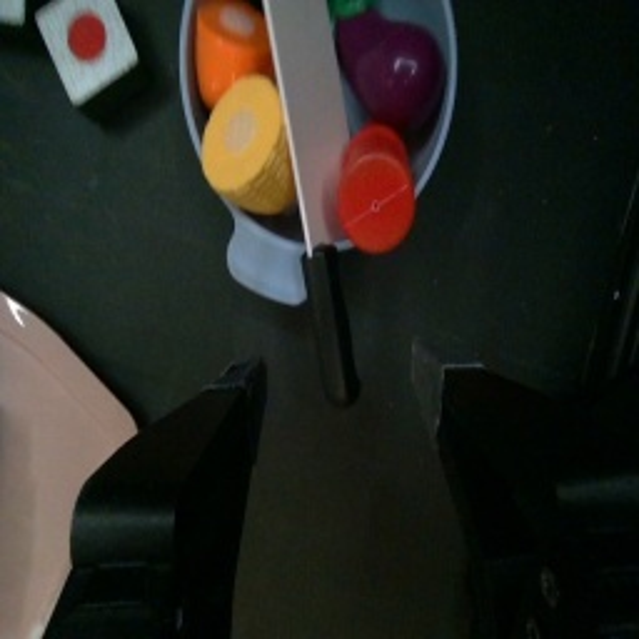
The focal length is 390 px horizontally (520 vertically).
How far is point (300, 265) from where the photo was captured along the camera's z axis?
0.17m

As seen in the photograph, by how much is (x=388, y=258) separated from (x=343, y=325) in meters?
0.07

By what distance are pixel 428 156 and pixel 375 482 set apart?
0.14 meters

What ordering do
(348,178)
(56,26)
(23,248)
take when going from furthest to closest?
(23,248) → (56,26) → (348,178)

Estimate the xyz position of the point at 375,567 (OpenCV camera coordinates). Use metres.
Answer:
(0.034, 0.116, 0.242)

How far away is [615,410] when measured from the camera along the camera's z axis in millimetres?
215

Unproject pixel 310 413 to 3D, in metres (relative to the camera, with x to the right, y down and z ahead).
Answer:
(-0.006, 0.043, 0.234)

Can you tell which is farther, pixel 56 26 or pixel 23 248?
pixel 23 248

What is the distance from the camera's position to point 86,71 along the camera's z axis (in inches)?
7.45

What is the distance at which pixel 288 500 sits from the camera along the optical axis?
0.778 feet

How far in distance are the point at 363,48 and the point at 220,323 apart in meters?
0.13

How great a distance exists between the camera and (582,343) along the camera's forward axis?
237 mm

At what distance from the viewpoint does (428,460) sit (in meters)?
0.24

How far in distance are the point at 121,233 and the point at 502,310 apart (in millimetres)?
226

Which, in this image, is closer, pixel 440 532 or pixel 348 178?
pixel 348 178

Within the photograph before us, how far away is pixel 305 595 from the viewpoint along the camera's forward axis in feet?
0.79

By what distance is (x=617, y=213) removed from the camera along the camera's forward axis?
232 mm

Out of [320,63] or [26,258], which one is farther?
[26,258]

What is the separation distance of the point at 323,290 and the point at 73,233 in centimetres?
15.7

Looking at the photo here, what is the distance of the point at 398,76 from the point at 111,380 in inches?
7.80

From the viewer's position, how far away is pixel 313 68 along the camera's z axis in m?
0.17

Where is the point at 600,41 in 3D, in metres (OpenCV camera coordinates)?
(0.162, -0.120, 0.225)

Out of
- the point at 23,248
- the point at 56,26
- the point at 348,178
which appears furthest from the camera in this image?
the point at 23,248
